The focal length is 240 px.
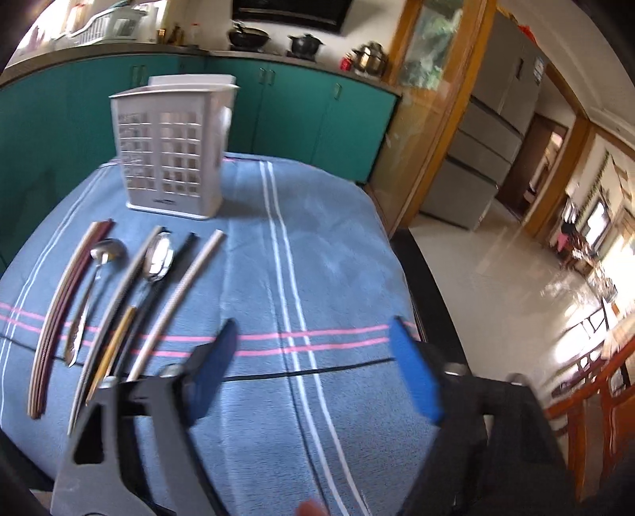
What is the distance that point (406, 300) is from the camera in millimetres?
266

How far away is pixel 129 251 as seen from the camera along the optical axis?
0.21 meters

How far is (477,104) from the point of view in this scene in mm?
1103

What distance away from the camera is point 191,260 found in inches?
9.06

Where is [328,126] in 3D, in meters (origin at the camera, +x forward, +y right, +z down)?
(1.419, 0.080, -0.852)

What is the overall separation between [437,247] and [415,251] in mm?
303

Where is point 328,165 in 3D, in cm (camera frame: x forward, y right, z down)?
(161.8, 8.6, -64.0)

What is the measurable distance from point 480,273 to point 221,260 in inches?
66.33

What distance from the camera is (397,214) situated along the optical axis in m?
1.23

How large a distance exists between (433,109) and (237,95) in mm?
1148

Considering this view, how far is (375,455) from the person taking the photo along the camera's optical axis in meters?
0.13

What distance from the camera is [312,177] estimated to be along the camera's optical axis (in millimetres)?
409

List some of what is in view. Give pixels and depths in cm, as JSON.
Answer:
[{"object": "utensil holder", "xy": [174, 151], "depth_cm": 21.5}]

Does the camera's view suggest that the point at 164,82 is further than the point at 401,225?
No

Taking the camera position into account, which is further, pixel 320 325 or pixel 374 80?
pixel 374 80

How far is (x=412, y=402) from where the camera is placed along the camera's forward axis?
0.559ft

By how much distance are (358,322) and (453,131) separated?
1206mm

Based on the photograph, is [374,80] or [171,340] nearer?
[171,340]
